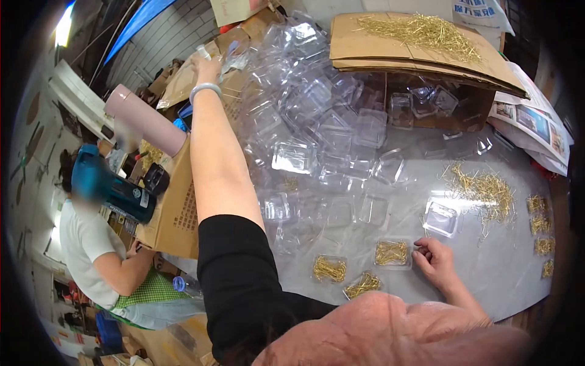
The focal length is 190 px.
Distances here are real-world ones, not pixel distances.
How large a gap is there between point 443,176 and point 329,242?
33.9 cm

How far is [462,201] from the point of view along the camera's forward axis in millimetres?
320

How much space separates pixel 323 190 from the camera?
0.457 m

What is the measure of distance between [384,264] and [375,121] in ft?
1.151

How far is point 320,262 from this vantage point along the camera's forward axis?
0.390 meters

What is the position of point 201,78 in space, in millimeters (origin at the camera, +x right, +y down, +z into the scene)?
(-179, -210, 280)

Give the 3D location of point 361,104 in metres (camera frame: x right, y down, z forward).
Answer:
(0.182, -0.227, 0.454)

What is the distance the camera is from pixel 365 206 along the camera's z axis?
1.381 feet

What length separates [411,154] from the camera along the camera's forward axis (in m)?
0.424

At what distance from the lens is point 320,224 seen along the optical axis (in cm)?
43.9

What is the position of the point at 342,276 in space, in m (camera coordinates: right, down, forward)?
(0.103, 0.192, 0.367)

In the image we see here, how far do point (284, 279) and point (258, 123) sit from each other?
38.5 cm

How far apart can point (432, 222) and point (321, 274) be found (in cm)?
27.9

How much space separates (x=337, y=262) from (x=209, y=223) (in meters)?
0.297

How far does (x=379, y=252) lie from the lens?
1.175 ft

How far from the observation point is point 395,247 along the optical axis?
348mm

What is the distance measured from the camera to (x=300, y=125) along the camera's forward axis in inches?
17.72
